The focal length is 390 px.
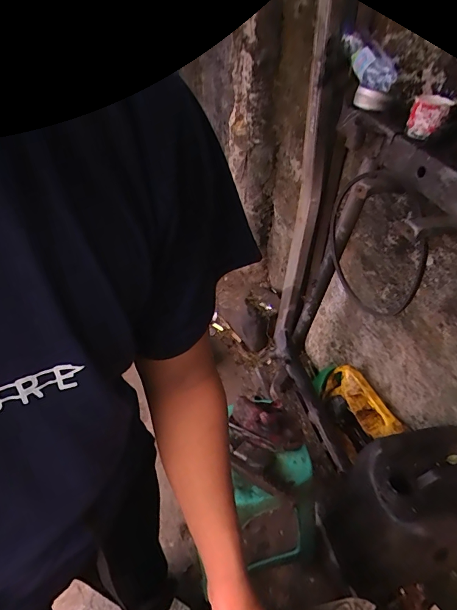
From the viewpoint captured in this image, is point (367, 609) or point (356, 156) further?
point (356, 156)

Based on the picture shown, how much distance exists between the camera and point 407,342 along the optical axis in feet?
3.33

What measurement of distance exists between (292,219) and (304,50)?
0.55m

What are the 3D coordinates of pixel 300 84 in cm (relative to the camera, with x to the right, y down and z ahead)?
(23.0, -70.2, 125.1)

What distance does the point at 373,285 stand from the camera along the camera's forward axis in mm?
1078

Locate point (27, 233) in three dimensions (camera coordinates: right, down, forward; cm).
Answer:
(-9.7, -3.4, 19.0)

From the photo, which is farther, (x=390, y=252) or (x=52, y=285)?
(x=390, y=252)

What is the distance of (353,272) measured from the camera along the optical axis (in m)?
1.15

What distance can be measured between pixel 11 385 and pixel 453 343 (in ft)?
2.93

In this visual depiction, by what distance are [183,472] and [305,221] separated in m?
0.96

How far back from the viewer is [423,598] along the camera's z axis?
1.06 meters

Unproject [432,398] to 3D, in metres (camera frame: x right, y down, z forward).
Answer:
(0.504, 0.230, 0.972)

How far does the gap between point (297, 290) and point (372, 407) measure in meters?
0.45

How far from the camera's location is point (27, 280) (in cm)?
19.8

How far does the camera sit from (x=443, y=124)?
0.72m

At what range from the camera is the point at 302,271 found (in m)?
1.28

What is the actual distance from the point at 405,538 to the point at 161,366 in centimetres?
68.3

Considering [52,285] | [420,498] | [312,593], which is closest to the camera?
[52,285]

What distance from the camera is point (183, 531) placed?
116.0 cm

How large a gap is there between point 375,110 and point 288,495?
32.40 inches

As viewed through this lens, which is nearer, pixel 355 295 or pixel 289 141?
pixel 355 295

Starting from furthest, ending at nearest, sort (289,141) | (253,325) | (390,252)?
(253,325), (289,141), (390,252)

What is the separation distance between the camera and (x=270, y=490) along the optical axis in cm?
81.1
